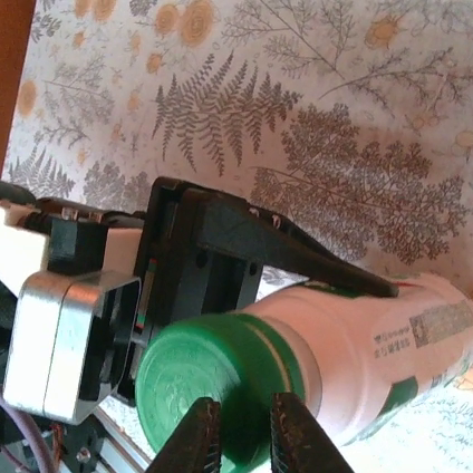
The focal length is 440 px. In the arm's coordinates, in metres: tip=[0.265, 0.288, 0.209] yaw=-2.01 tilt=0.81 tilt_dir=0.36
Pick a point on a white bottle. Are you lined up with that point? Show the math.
White bottle: at (382, 335)
Going straight down, the gripper lands at: (247, 417)
Offset right in the picture ≈ 0.009 m
Offset up in the picture ≈ 0.014 m
Picture right, in the arm's axes = (cos(yaw), sin(yaw)) = (cos(-2.01), sin(-2.01)) = (-0.425, -0.905)
Picture up, in the arm's axes = (-sin(yaw), cos(yaw)) = (0.905, -0.425)
Move = offset right × picture right + offset up × picture up = 0.009 × (-0.425, -0.905) + 0.014 × (0.905, -0.425) = (0.009, -0.014) m
Goal = tip + move = (0.265, 0.288) + (0.009, -0.014) = (0.274, 0.274) m
Length of the move = √(0.009² + (-0.014)²) = 0.017 m
Lined up (within 0.02 m)? 0.017 < 0.02, so yes
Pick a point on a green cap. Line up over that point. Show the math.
Green cap: at (203, 379)
Going straight down, the gripper lands at: (247, 417)
Offset right in the picture ≈ -0.010 m
Offset up in the picture ≈ 0.007 m
Picture right, in the arm's axes = (cos(yaw), sin(yaw)) = (cos(-2.01), sin(-2.01)) = (-0.425, -0.905)
Picture up, in the arm's axes = (-sin(yaw), cos(yaw)) = (0.905, -0.425)
Move = offset right × picture right + offset up × picture up = -0.010 × (-0.425, -0.905) + 0.007 × (0.905, -0.425) = (0.011, 0.006) m
Goal = tip + move = (0.265, 0.288) + (0.011, 0.006) = (0.276, 0.294) m
Length of the move = √(0.011² + 0.006²) = 0.013 m
Lined up before moving (within 0.02 m)? 0.013 < 0.02, so yes
